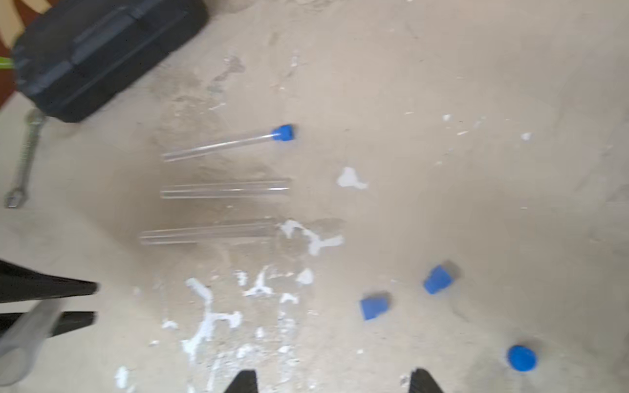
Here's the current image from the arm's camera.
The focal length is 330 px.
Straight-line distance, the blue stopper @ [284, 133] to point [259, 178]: 2.0 inches.
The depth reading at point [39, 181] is 17.5 inches.
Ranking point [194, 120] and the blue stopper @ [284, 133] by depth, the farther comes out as point [194, 120].
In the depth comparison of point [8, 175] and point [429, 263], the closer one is point [429, 263].
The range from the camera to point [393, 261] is 11.1 inches.
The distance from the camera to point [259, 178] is 13.9 inches.
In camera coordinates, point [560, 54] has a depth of 12.3 inches.
